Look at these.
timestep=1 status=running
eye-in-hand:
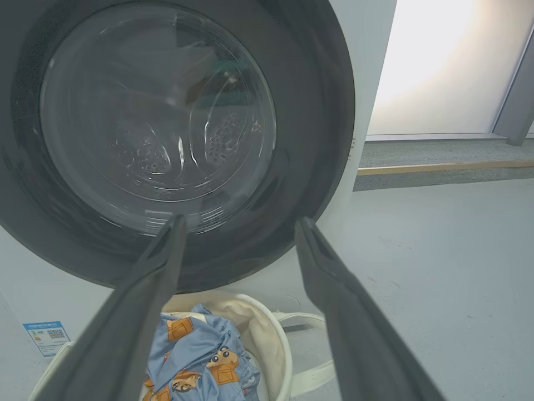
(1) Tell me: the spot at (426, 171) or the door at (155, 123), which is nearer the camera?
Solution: door at (155, 123)
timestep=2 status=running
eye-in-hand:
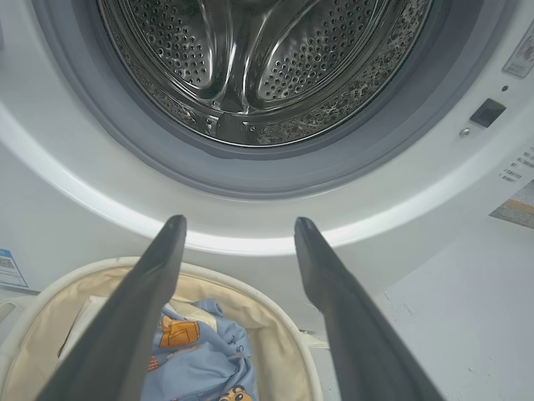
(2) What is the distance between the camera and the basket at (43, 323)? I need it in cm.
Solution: 26
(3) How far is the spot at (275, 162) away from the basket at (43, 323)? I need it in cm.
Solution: 29
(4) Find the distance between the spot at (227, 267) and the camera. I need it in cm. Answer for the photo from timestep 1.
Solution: 43
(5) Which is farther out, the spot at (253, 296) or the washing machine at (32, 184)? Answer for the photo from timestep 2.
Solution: spot at (253, 296)
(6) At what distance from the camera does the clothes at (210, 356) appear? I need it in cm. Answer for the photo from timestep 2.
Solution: 27
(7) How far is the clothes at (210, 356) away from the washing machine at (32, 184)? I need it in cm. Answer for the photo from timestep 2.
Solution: 24
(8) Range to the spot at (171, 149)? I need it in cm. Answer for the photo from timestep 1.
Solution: 39
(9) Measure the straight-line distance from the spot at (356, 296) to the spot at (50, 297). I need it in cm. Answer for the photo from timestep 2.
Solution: 31
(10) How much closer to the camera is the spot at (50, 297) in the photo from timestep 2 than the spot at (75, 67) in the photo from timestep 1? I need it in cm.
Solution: 4
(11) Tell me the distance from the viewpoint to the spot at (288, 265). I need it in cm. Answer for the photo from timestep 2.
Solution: 37
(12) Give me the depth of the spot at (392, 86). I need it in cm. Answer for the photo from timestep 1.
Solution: 142
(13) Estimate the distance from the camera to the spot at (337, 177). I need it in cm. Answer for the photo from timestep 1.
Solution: 39
